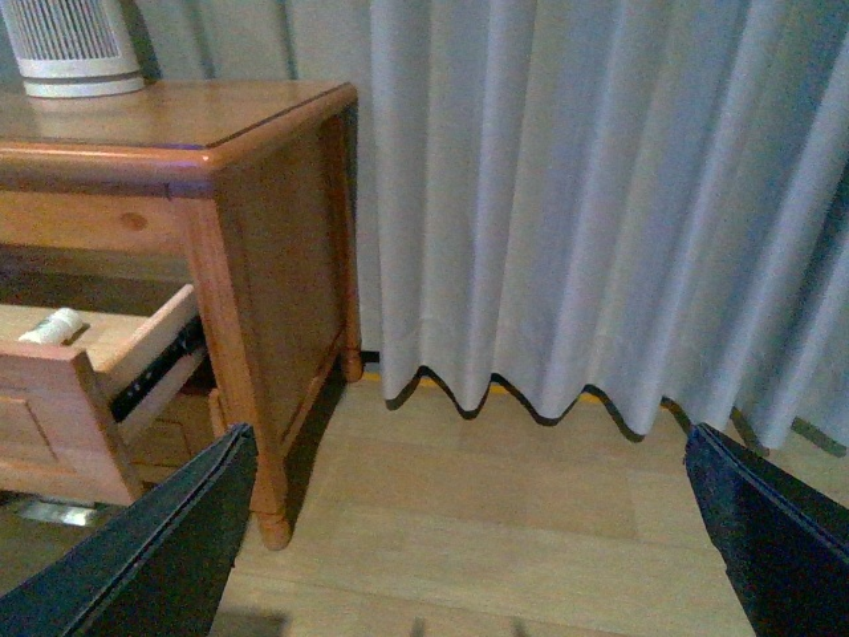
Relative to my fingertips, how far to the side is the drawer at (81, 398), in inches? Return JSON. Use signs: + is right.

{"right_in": -9.2}

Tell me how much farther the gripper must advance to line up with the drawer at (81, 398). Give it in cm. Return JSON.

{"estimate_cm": 19.7}

